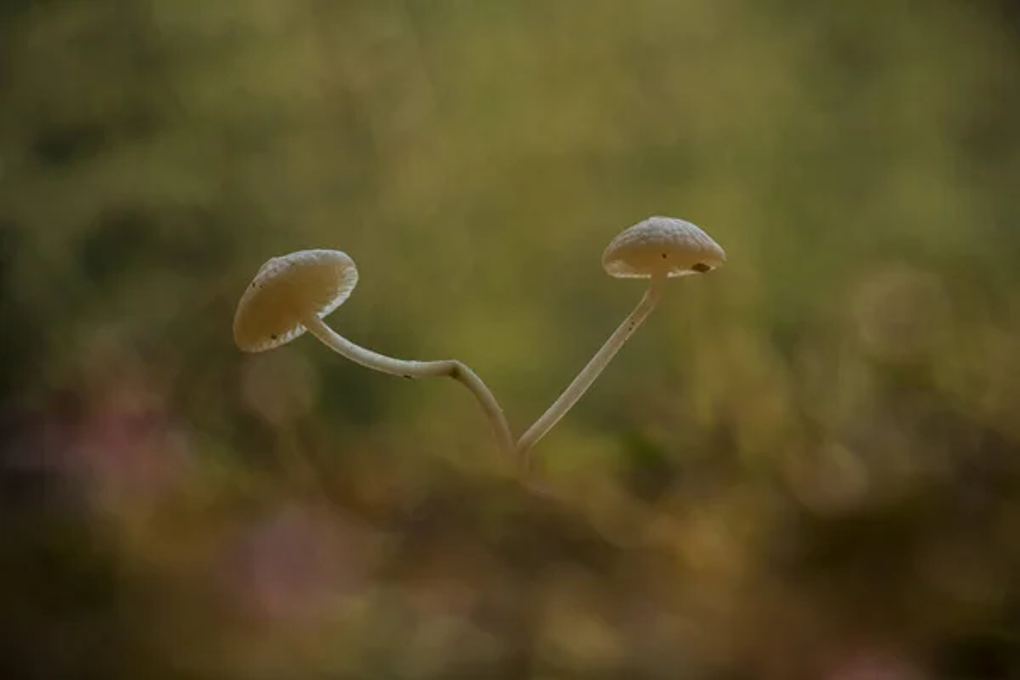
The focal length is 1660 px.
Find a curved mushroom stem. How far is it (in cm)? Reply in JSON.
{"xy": [419, 373], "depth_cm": 14.8}
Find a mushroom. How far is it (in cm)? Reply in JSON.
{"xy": [311, 301], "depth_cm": 13.9}
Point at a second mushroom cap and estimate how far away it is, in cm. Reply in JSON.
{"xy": [662, 250], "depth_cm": 13.6}
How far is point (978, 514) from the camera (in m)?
0.147
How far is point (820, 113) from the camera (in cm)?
16.8
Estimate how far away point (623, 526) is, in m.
0.149
